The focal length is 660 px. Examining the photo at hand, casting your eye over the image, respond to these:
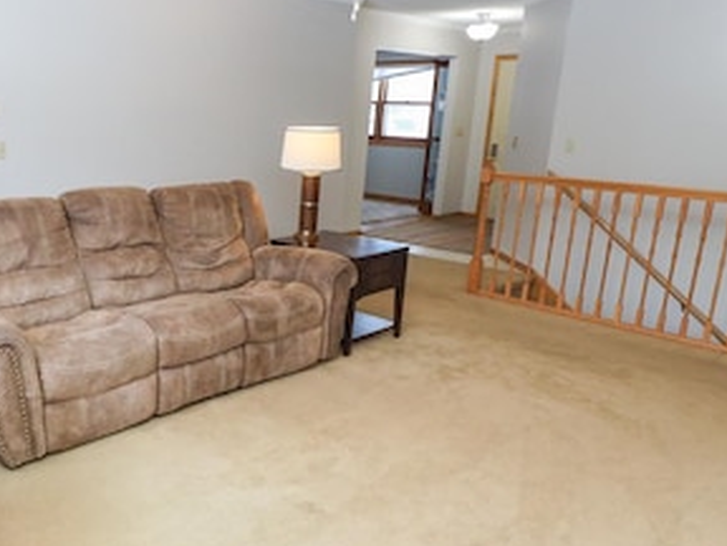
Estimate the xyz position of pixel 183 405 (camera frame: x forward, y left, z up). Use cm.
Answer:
(280, 80, -58)

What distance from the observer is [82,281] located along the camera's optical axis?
9.21ft

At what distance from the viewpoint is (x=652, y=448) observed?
121 inches

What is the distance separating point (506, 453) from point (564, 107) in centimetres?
362

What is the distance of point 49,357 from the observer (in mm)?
2254

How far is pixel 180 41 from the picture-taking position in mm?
4555

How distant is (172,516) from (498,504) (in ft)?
3.70

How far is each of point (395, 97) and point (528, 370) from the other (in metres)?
6.40

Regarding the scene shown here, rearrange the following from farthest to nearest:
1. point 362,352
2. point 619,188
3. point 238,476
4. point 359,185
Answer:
point 359,185 → point 619,188 → point 362,352 → point 238,476

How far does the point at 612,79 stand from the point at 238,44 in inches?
108

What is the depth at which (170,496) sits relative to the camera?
2.20 metres

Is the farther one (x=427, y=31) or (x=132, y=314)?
(x=427, y=31)

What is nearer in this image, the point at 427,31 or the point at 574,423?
the point at 574,423

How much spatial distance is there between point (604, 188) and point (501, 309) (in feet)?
3.19

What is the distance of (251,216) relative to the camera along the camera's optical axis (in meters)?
3.68

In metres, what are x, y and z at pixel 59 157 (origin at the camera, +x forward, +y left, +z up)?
(3.91, 1.95, 0.75)

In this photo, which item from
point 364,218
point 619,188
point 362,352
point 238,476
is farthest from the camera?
point 364,218

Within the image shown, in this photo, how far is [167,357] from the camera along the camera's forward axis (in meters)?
2.65

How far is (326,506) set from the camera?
2.30 m

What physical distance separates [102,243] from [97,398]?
2.77 feet

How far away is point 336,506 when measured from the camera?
2.31m

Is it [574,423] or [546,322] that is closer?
[574,423]

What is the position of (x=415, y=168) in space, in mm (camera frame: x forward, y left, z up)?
(9082, -544, 1364)
